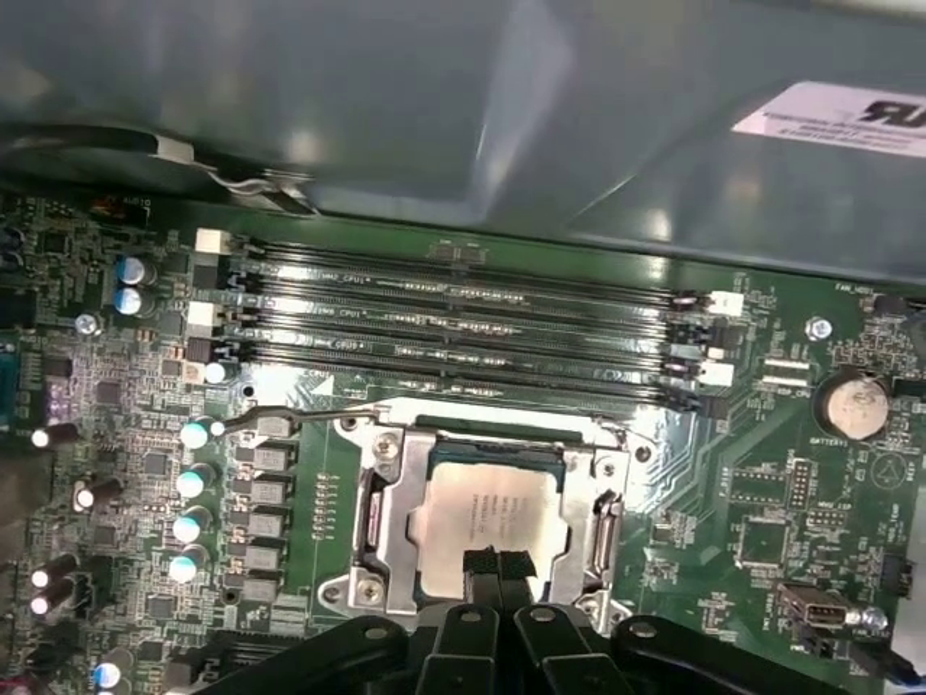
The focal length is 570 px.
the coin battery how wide 2.4 cm
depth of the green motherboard 18.0 cm
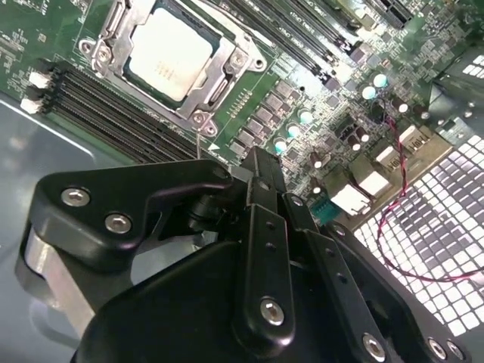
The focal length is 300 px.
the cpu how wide 4.3 cm
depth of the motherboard 20.0 cm
